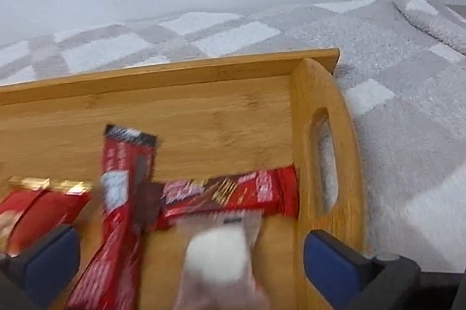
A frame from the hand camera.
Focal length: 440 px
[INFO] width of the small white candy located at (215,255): 3.3 cm
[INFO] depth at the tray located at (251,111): 32.3 cm
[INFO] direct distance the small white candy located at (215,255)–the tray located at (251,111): 13.9 cm
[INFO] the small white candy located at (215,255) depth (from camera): 21.0 cm
